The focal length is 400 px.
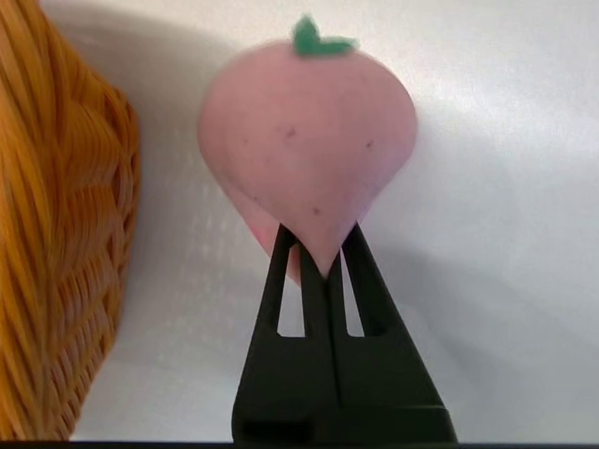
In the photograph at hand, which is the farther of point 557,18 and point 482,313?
point 482,313

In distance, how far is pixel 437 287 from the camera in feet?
0.550

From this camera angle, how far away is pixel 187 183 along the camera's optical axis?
0.174 meters

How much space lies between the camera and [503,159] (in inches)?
6.09

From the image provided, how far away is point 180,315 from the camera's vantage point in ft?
0.617

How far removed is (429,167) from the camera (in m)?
0.159

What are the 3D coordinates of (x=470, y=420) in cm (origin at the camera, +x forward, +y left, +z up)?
(17.5, -7.3, -8.4)

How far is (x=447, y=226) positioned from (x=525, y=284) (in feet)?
0.123

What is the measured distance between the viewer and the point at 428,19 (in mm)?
150

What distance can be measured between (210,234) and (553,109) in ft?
0.463

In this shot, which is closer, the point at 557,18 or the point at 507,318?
the point at 557,18

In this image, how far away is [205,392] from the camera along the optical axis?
0.636 feet

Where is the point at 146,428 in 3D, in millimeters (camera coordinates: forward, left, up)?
(204, 80, -106)

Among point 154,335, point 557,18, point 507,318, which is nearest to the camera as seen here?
point 557,18

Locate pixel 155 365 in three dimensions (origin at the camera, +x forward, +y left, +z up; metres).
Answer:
(0.195, 0.072, -0.070)

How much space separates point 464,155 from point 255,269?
96 mm

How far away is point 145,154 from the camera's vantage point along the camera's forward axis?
17.5 centimetres

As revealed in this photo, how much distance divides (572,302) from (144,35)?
0.669 ft

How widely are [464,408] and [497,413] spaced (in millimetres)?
13

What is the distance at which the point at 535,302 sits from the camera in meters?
0.162

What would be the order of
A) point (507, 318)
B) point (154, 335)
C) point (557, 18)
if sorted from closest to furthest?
point (557, 18) → point (507, 318) → point (154, 335)

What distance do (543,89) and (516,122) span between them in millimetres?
14

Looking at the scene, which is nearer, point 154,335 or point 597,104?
point 597,104
